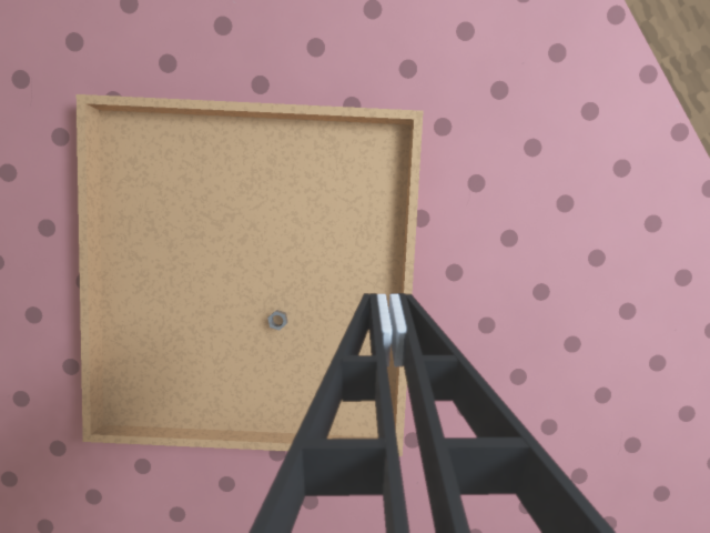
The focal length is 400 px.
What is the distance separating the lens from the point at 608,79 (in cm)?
21.5

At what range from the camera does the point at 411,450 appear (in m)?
0.235

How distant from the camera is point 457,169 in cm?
21.9

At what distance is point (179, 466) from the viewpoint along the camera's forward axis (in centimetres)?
23.6

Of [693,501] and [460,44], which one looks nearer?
[460,44]

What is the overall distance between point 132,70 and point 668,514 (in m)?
0.402

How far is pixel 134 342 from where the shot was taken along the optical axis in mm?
226

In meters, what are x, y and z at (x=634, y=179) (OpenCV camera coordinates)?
(0.155, -0.048, 0.220)

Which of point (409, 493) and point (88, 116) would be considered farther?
point (409, 493)

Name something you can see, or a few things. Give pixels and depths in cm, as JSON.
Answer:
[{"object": "tray", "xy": [231, 257], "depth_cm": 22.1}, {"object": "nut", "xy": [277, 325], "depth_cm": 22.2}]

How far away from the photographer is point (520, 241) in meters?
0.223

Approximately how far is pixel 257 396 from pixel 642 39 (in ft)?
0.950

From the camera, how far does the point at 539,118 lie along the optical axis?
0.711ft

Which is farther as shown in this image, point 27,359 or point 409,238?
point 27,359

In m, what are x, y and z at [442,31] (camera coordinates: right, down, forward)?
(0.047, -0.126, 0.213)

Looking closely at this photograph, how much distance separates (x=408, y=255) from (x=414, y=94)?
88 millimetres

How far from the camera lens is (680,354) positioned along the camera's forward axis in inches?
9.02

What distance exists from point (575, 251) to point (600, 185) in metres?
0.038
